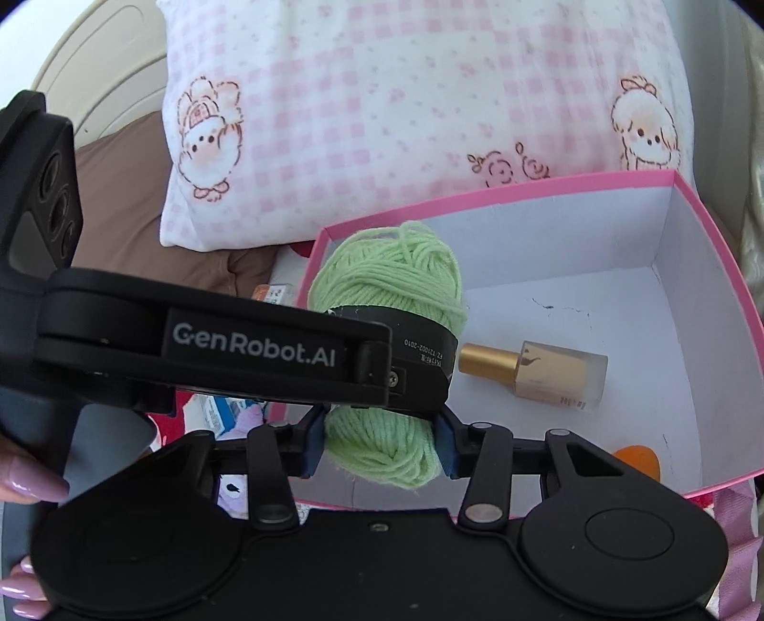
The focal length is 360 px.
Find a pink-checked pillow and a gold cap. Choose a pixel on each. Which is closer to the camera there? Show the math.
Pink-checked pillow: pixel (406, 120), depth ≈ 30.0 cm
Gold cap: pixel (488, 363), depth ≈ 25.0 cm
Compare the depths: 25.0 < 30.0
Answer: gold cap
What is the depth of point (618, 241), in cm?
23.4
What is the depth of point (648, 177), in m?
0.18
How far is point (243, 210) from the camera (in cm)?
34.1
